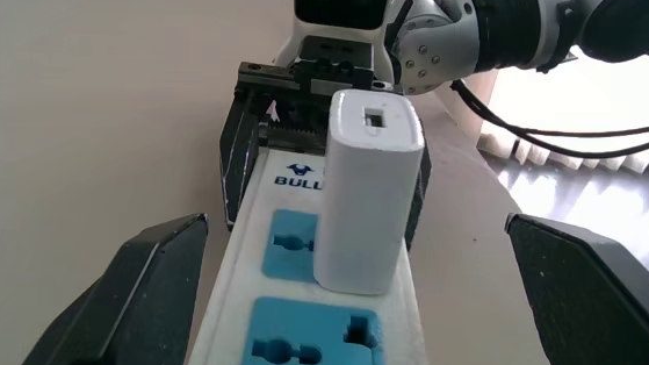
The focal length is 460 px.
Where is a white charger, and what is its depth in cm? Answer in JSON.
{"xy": [376, 138], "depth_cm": 10.5}
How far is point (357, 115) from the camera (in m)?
0.116
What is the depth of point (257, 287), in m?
0.121
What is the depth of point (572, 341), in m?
0.078
